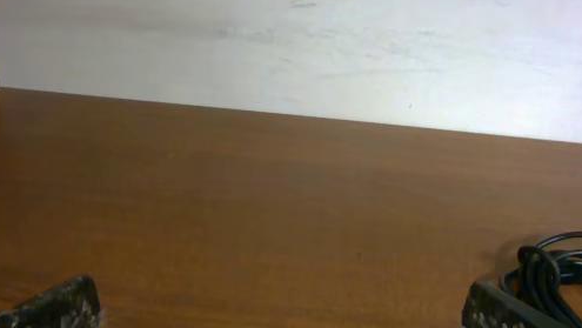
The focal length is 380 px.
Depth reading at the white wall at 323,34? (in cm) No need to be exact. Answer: 57 cm
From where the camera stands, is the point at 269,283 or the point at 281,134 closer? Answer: the point at 269,283
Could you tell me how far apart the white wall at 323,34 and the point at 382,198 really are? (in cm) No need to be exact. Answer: 27 cm
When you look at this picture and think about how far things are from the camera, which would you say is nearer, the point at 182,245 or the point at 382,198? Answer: the point at 182,245
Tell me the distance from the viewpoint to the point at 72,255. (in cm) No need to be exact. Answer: 33 cm
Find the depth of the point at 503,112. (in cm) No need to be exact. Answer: 60 cm
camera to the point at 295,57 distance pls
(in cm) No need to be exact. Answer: 59 cm
